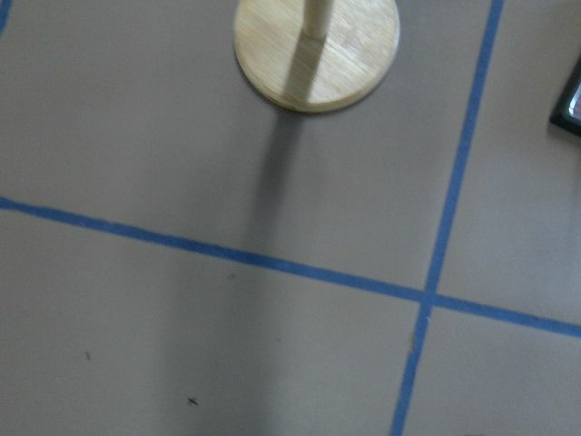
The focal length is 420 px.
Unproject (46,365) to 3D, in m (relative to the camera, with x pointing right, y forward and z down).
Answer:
(-0.199, 0.340, 0.121)

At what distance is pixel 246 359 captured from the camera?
340 millimetres

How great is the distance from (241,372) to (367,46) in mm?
283

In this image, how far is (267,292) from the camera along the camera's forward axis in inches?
13.42

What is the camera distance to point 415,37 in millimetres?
344

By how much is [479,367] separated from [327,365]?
12.4cm

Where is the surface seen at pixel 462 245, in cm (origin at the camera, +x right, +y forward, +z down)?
(13.9, 34.2, 2.4)

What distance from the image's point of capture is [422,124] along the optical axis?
343 millimetres

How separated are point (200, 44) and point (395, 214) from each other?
0.694ft

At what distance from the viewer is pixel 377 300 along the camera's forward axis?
1.118 ft

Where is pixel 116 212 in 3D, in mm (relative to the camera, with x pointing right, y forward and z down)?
(-142, 342, -4)

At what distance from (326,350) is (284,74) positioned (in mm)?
226

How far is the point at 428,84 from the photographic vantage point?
344 millimetres

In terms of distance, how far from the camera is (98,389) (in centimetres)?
33.9

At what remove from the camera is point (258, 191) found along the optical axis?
342 millimetres

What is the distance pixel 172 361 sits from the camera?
13.38 inches

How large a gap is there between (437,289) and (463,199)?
76mm

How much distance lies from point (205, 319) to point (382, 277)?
14.8 centimetres
